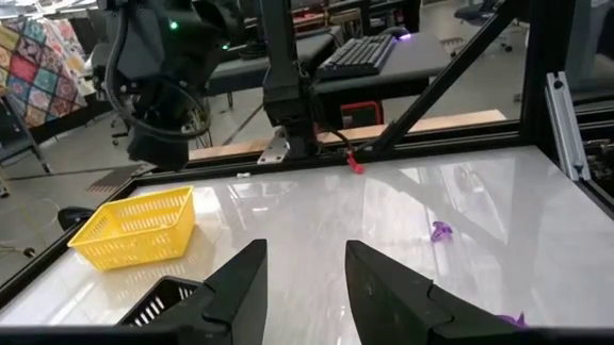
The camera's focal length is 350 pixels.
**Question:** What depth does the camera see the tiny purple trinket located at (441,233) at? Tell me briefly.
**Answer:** Close to 38.6 cm.

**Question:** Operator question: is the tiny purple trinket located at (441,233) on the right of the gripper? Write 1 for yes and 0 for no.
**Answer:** 1

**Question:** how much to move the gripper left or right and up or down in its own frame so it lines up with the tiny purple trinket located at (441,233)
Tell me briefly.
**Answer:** Shift 17.5 cm right and 11.7 cm down.

